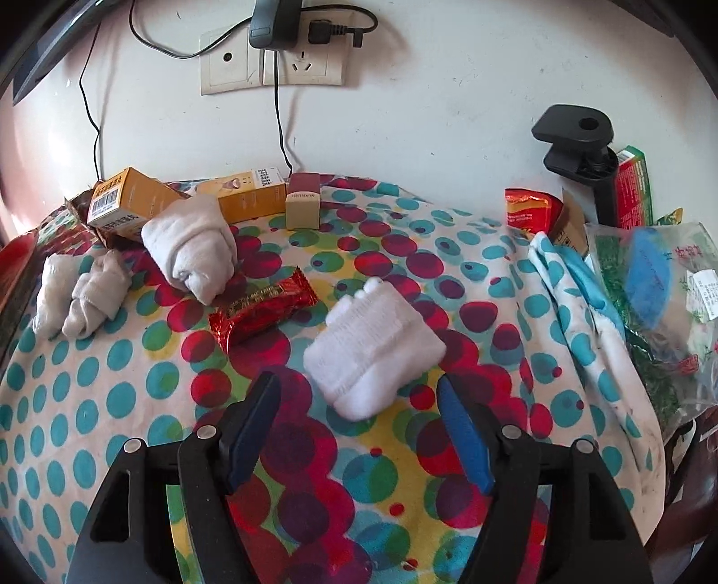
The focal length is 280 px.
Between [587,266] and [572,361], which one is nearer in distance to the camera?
[572,361]

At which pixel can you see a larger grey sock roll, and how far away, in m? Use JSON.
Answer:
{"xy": [193, 252], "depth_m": 0.136}

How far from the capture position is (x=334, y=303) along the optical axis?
0.577 ft

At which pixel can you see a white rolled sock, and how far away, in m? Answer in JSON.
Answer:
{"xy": [373, 346], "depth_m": 0.109}

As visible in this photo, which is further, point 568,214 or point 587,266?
point 568,214

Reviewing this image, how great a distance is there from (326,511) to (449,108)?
1.054 ft

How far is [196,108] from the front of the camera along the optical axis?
0.227 meters

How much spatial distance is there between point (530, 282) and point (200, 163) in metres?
0.401

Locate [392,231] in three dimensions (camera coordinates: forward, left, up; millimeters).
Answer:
(235, -31, 65)

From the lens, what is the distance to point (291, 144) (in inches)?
10.33

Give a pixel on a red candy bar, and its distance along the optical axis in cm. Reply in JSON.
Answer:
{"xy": [263, 315], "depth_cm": 14.8}

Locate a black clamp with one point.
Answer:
(579, 148)

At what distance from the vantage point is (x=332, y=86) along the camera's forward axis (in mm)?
209

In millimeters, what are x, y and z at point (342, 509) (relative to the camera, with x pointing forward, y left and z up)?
(96, 7, -89)

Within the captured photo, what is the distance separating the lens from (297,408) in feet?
0.421

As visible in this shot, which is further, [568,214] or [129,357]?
[568,214]

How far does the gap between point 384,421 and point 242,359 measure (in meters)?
0.083

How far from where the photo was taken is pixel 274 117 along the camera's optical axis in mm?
239

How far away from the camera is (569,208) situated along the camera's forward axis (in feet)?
0.749

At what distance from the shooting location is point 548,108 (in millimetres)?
168

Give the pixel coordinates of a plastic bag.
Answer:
(651, 297)

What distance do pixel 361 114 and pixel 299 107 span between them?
6.7 centimetres

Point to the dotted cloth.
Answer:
[112, 427]
